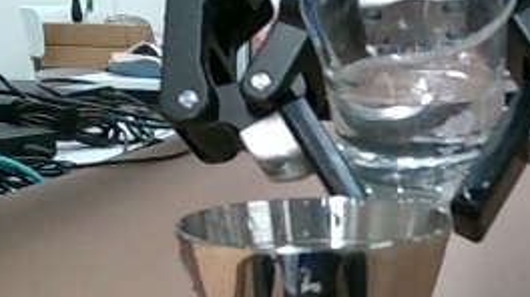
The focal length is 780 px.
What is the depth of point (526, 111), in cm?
20.6
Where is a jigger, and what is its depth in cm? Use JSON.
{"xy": [314, 287], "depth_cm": 11.1}
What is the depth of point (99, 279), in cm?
50.9
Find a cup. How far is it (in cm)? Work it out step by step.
Location: (408, 7)
Edges: (317, 52), (505, 73)
Span in the image = sqrt((505 - 317)^2 + (73 - 52)^2) = 189 px
Real span ≈ 5.1 cm
Depth = focal length * real span / span in the image = 780 * 5.1 / 189 = 21.0 cm
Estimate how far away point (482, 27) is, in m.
0.205
